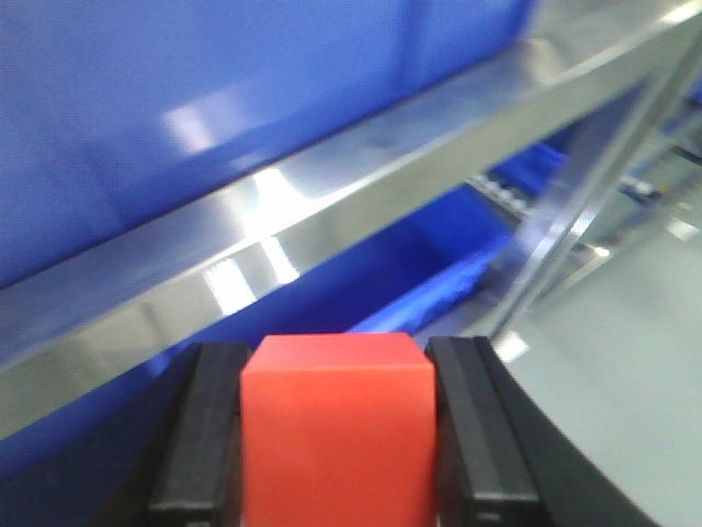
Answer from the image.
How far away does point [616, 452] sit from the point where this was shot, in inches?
44.1 in.
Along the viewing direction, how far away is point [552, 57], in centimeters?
33.8 cm.
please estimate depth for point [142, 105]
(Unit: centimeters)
20.8 cm.
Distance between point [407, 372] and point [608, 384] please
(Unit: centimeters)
129.0 cm.
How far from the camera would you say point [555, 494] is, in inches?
2.8 in.
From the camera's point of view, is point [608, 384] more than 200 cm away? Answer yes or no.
No.
